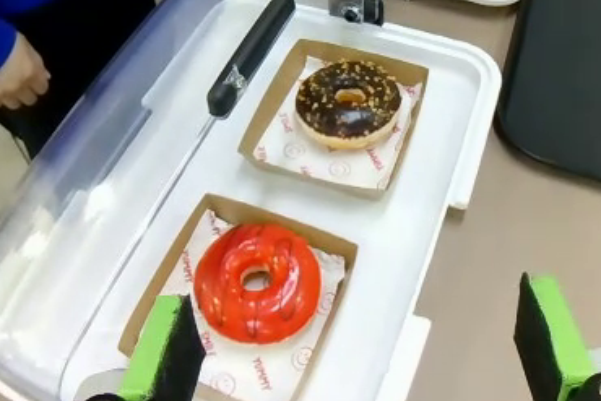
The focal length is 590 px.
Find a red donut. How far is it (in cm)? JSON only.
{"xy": [267, 315], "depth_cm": 38.9}
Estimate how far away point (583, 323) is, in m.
0.41
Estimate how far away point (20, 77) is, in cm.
65.6
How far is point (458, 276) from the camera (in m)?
0.44
